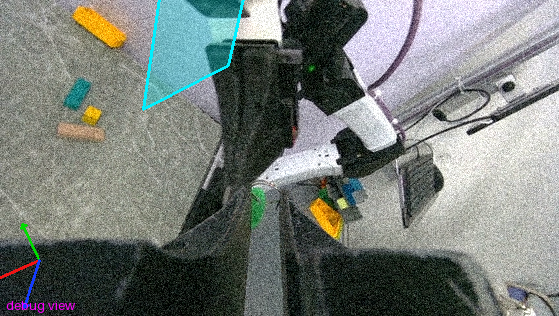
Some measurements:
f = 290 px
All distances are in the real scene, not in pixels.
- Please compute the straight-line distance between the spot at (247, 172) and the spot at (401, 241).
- roughly 1463 millimetres
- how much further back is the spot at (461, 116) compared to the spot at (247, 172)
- roughly 460 millimetres
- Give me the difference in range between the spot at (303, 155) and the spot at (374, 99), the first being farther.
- roughly 143 millimetres
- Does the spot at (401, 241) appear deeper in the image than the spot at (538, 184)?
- yep
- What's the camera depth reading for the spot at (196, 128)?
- roughly 770 millimetres
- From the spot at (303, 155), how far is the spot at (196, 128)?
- roughly 347 millimetres
